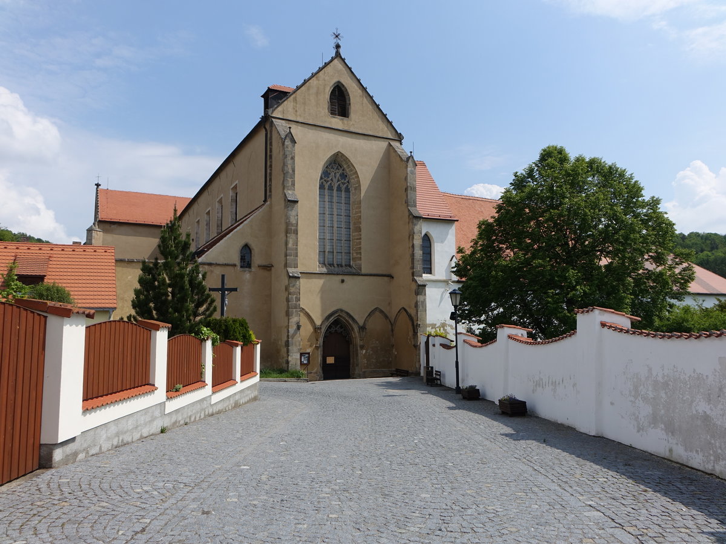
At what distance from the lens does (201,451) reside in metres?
8.23

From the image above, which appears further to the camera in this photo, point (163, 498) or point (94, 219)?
point (94, 219)

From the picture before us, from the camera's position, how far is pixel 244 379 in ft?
51.8

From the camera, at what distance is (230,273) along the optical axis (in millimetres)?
26594

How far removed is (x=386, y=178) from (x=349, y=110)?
4.03 m

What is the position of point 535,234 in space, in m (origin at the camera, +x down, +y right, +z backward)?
(-1.44, 6.68, -22.09)

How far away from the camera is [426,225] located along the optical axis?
31.6m

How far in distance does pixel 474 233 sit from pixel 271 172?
13846 mm

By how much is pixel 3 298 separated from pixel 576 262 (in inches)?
726

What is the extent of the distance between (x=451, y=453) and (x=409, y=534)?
3.84 meters

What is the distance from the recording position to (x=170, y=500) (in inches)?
221

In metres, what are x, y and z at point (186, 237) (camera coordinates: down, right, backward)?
(-1.20, -6.20, -20.02)

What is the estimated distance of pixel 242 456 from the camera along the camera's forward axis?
8.01m

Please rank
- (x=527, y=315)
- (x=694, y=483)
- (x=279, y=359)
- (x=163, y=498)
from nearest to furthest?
(x=163, y=498) < (x=694, y=483) < (x=527, y=315) < (x=279, y=359)

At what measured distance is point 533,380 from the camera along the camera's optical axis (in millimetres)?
13289

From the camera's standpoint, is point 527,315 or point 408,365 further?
point 408,365

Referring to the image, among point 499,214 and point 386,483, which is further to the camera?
point 499,214

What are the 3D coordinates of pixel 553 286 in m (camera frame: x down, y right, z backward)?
(0.52, 7.02, -21.03)

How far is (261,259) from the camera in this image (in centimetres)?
2764

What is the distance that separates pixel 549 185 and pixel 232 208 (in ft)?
65.4

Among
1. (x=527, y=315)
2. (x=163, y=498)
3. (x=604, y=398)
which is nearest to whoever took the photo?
(x=163, y=498)

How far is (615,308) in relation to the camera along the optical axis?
2023cm

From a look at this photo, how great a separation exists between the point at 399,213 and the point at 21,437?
965 inches
